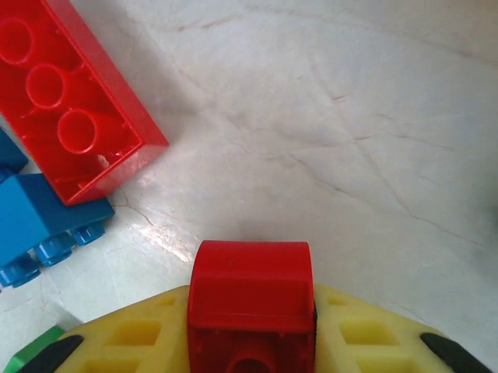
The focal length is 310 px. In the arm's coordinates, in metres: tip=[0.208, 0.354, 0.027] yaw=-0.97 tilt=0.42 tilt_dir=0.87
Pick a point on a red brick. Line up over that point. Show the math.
Red brick: at (250, 288)
Spot straight below the gripper: (250, 302)
Gap right in the image ~ 0.002 m
Gap up in the image ~ 0.011 m
Image right, in the arm's axes = (cos(yaw), sin(yaw)) = (cos(-0.97), sin(-0.97)) = (0.565, -0.825)
Image up, in the arm's axes = (-sin(yaw), cos(yaw)) = (0.825, 0.565)
Move = gap right * image right + gap up * image up = 0.002 * (0.565, -0.825) + 0.011 * (0.825, 0.565) = (0.010, 0.005) m
New position = tip + move = (0.208, 0.354) + (0.010, 0.005) = (0.218, 0.359) m
Distance to move = sqrt(0.010**2 + 0.005**2) = 0.011 m
Already lined up (within 0.02 m)? 0.011 < 0.02, so yes
